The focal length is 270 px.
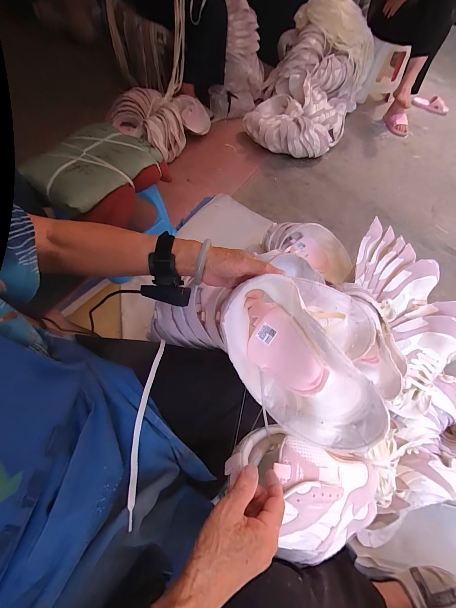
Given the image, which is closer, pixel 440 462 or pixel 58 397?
pixel 58 397

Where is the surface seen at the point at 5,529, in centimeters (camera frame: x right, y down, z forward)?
(-18.7, 18.9, 22.8)

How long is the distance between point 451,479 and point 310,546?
1.429 ft

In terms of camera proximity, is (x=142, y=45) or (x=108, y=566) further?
(x=142, y=45)

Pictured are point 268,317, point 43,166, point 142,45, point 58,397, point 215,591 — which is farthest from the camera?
point 142,45

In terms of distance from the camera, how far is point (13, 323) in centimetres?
28.3

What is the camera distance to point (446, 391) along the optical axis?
68.7 cm

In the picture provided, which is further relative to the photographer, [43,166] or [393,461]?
[43,166]

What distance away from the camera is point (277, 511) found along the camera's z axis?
28.1 cm

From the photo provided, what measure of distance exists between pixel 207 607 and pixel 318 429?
0.610ft

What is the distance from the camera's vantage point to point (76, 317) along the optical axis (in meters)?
0.875

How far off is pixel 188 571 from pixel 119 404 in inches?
8.13

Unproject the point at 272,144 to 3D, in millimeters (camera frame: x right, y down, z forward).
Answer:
(218, -784, 1336)

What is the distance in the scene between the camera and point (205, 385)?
0.414 metres

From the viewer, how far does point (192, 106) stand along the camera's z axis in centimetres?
141.8

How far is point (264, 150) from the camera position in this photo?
1.384 m

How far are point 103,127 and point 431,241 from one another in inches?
52.71

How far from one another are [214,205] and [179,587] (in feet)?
3.944

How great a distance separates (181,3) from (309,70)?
0.724 meters

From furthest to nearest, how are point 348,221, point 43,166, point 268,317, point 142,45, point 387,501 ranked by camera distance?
point 142,45 → point 348,221 → point 43,166 → point 387,501 → point 268,317

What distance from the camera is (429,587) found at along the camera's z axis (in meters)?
0.502

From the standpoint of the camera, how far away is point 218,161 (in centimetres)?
132.9

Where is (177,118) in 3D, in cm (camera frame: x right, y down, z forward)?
(-25.3, -92.5, 135.1)
